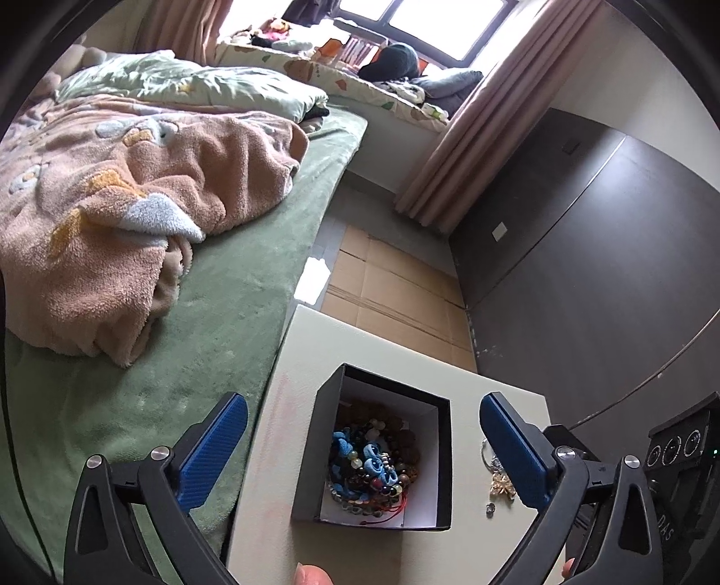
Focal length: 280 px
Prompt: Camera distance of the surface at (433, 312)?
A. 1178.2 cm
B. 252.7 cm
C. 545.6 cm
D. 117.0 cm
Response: D.

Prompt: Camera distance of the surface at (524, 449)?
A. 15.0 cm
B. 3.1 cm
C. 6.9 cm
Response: C.

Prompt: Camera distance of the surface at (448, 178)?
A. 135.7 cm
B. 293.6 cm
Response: A.

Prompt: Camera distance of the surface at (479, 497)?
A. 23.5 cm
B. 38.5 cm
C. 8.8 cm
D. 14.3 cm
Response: A.

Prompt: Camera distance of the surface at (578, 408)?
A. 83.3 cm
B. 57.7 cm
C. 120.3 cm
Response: B.

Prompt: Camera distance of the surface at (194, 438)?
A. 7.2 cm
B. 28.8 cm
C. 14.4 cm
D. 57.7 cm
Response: A.

